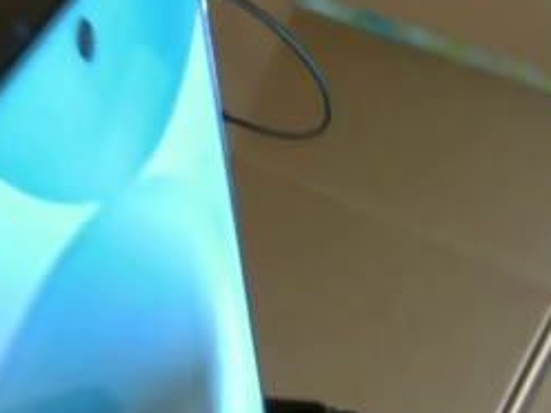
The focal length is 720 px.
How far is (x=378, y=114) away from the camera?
960 mm

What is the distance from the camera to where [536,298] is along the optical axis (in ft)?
3.053

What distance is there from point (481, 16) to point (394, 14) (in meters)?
0.115

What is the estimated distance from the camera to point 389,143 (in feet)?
3.142

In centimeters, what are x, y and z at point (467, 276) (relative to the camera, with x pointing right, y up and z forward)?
(22.4, -8.4, 94.1)

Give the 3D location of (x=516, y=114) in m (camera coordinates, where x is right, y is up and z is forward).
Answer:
(0.279, 0.111, 0.939)

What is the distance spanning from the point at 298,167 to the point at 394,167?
0.386ft

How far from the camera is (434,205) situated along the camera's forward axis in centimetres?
94.7

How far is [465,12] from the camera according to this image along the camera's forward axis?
0.803 meters

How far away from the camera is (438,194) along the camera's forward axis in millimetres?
948

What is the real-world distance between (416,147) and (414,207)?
0.245ft

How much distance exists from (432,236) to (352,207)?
10.1cm

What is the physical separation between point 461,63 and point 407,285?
0.281 meters

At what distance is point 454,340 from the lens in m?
0.941

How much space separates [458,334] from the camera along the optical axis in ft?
3.089

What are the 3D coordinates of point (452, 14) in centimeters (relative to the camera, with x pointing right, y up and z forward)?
(18.2, 20.5, 82.2)

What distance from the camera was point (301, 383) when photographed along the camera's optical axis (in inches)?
37.94

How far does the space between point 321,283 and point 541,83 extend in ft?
1.148
